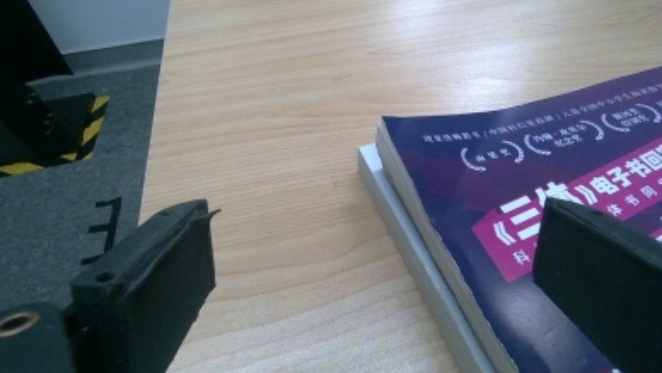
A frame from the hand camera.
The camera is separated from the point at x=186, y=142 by 23.2 centimetres.
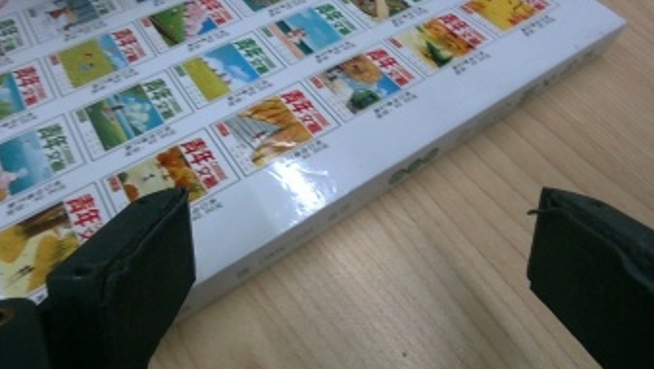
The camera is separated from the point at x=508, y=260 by 12.8 centimetres.
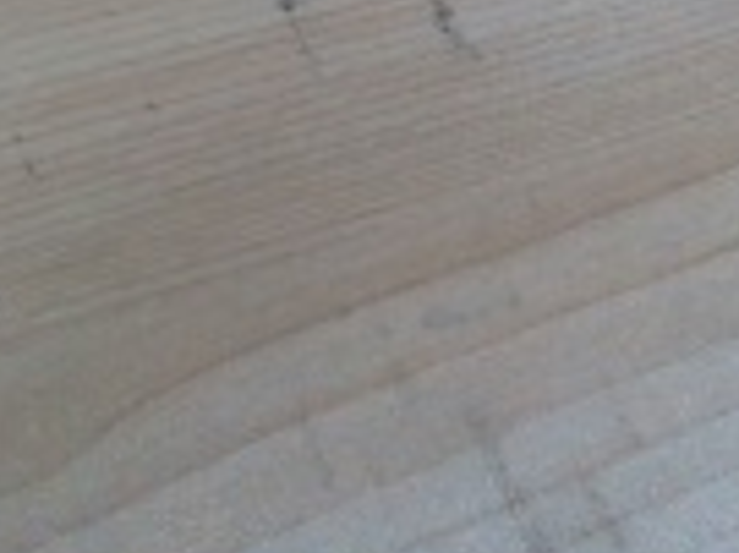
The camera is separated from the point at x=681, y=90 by 16.9 centimetres.
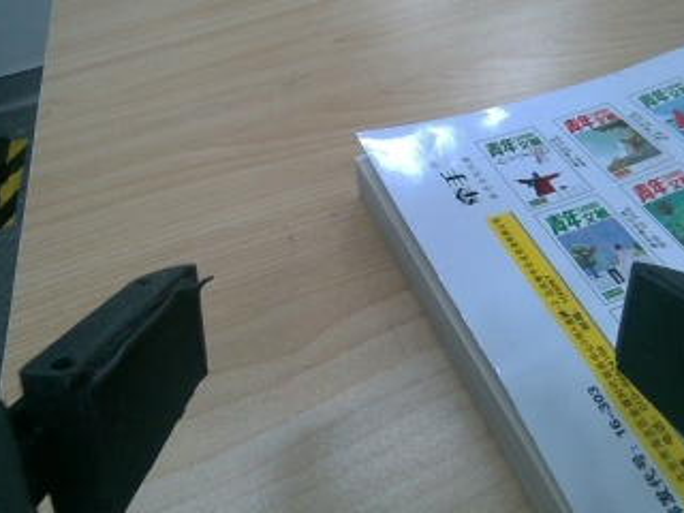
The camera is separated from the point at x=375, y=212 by 16.7 centimetres.
